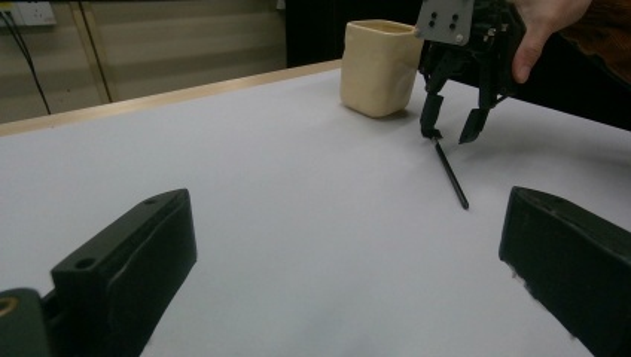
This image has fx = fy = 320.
[request] Nearer to camera: the spot at x=119, y=145, or the spot at x=180, y=106?
[reply] the spot at x=119, y=145
[request] Checking: how far is the cup seen at x=380, y=67 from my camera right now?
[reply] around 39.5 cm
[request] Need to know the nearer one: the spot at x=418, y=131 or the spot at x=223, y=207.
[reply] the spot at x=223, y=207
[request] Looking at this photo, what's the depth of the spot at x=46, y=223?
[reply] around 23.9 cm
